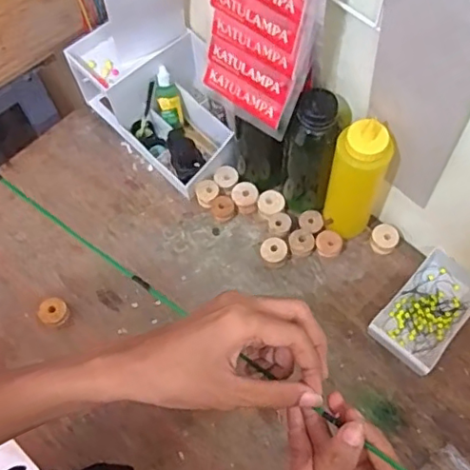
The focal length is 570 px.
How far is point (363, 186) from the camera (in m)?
0.635
